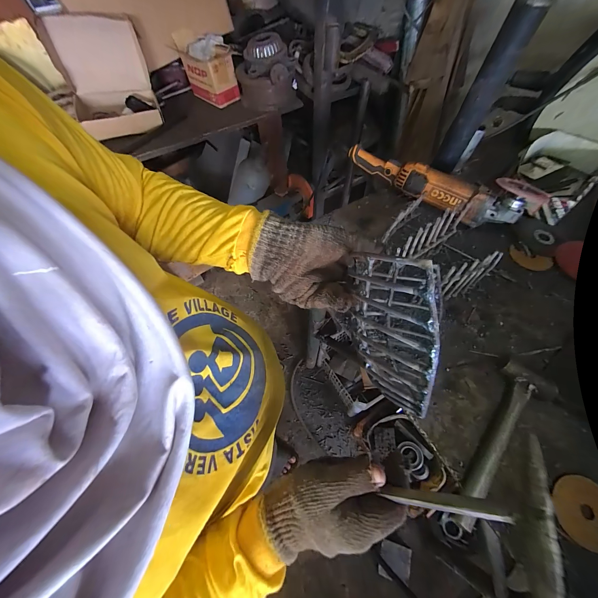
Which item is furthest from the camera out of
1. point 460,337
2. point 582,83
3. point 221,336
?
point 582,83

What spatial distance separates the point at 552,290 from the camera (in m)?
0.483

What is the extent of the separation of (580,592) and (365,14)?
1.777 m

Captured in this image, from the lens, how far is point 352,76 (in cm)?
104.8

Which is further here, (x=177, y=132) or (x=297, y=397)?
(x=297, y=397)

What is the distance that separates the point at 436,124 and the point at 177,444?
4.097 feet

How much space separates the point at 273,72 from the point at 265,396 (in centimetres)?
107.9

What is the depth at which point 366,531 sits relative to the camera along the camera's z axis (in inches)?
8.95

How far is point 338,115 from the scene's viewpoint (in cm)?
113.2

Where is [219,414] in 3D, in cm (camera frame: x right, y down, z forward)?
(-7.9, 11.4, 26.2)

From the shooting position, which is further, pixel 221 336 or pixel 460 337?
pixel 460 337

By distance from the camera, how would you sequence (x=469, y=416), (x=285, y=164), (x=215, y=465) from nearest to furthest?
(x=215, y=465), (x=469, y=416), (x=285, y=164)

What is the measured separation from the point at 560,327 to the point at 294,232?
49.6cm

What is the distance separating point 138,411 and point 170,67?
4.752 feet

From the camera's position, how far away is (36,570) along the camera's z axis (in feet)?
0.381

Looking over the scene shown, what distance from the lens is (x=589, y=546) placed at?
0.313 metres

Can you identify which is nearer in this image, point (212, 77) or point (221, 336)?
point (221, 336)

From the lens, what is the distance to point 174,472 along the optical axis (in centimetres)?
16.2

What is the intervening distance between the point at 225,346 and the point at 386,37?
1.506 meters

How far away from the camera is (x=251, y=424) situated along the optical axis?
29.4 centimetres

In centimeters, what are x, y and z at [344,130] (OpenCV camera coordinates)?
(20.2, -74.6, 117.7)

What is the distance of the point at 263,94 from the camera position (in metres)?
1.036

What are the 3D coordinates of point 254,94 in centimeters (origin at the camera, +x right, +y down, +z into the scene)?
(-17.6, -81.2, 105.1)
